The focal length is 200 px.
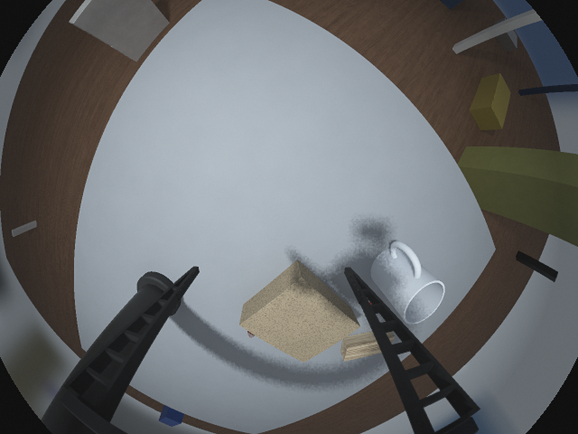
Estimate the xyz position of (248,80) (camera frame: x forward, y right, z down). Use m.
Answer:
(0.226, -0.055, -0.186)

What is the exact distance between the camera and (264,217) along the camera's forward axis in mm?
276

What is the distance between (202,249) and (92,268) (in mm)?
313

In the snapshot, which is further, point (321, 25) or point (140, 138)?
point (321, 25)

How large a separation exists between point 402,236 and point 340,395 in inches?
21.25

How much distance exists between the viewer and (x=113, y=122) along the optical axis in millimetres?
218

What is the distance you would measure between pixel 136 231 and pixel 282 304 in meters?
0.27

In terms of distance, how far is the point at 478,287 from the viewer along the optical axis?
1366 mm

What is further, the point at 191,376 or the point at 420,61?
the point at 420,61

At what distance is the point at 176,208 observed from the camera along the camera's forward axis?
0.26 metres

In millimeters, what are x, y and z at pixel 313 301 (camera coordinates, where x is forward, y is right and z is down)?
(255, 34, 115)

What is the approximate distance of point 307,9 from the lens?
0.73m

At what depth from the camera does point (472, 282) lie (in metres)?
0.35

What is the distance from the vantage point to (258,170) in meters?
0.26

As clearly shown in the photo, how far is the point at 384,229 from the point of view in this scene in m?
0.29

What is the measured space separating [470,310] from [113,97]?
3842 millimetres

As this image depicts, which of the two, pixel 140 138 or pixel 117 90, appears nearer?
pixel 140 138
